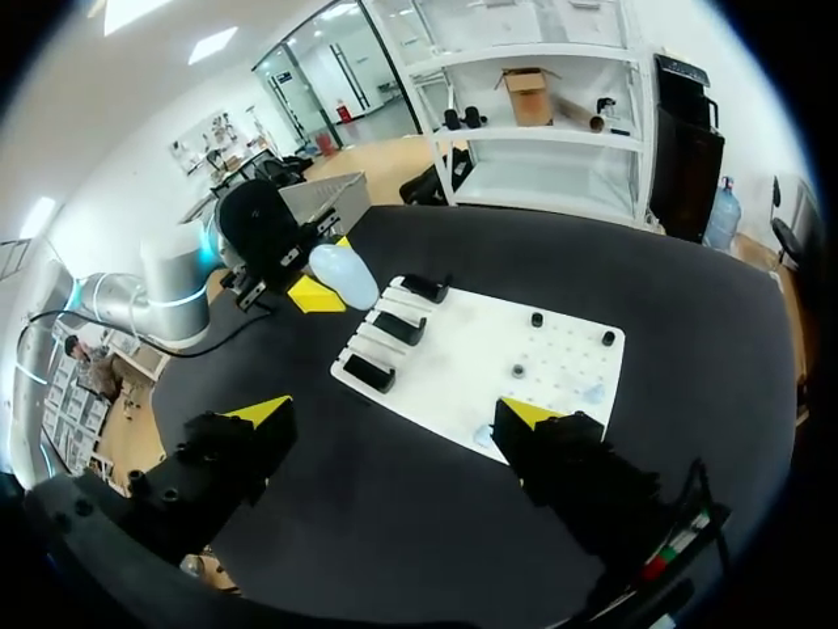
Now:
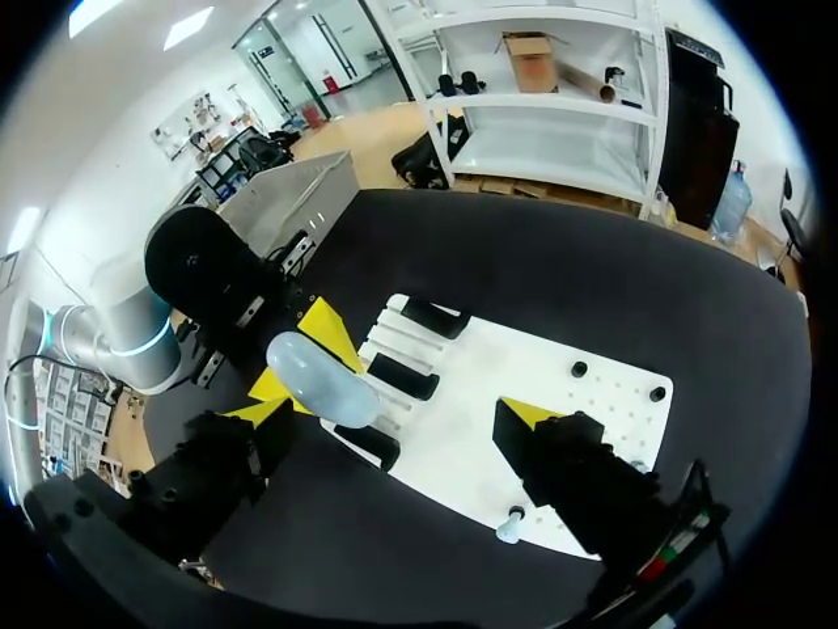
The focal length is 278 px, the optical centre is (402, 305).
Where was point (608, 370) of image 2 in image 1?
[562, 321]
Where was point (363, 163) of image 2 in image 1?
[374, 188]
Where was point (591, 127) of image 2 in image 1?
[585, 158]
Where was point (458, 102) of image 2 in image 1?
[462, 135]
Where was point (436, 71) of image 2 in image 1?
[443, 105]
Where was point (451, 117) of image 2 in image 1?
[456, 150]
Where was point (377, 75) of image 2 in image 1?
[389, 106]
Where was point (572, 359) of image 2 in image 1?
[531, 313]
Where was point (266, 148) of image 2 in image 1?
[280, 172]
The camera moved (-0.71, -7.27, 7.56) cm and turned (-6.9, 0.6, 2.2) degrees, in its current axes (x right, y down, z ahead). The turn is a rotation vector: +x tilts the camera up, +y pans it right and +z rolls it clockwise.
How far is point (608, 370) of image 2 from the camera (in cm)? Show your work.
Same point in image 1: (562, 321)
Lens distortion: too large to triangulate
Estimated depth ≈ 17.7 cm
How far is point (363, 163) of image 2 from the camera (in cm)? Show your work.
Same point in image 1: (374, 188)
Lens distortion: too large to triangulate
Estimated depth ≈ 216.9 cm
